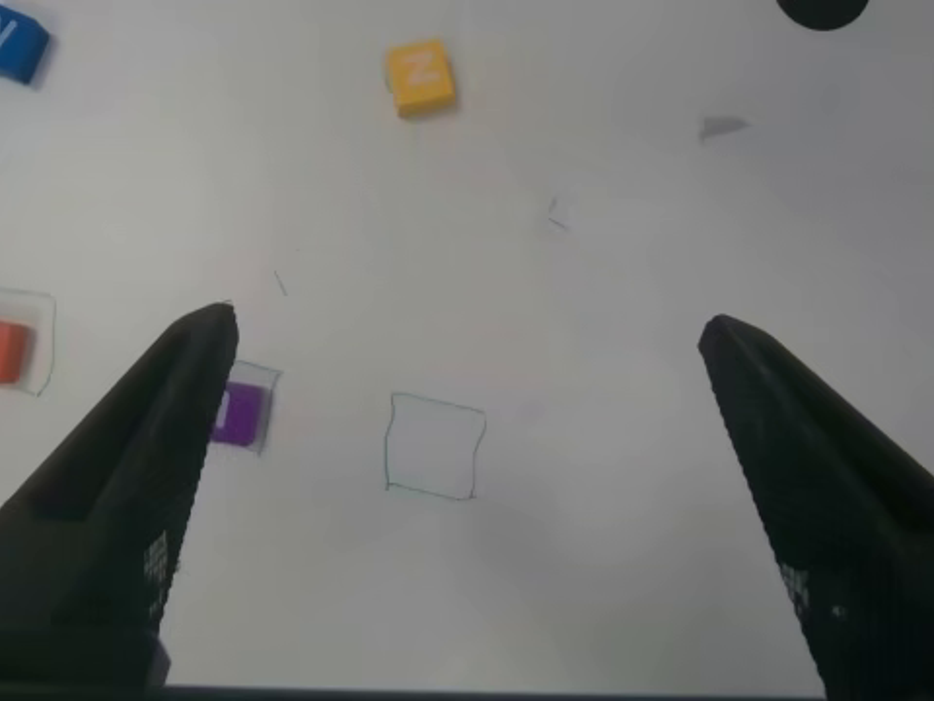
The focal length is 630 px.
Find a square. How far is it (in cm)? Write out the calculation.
Position in the image: (434, 431)
Edges: (425, 492), (440, 402)
Span in pixels = sqrt((440 - 425)^2 + (492 - 402)^2) = 91 px
Real span ≈ 4.7 cm
Distance from the camera = focal length * real span / span in pixels = 630 * 4.7 / 91 = 32.5 cm
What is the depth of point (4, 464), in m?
0.313
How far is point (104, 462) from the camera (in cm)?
8.5
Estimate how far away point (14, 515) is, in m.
0.076
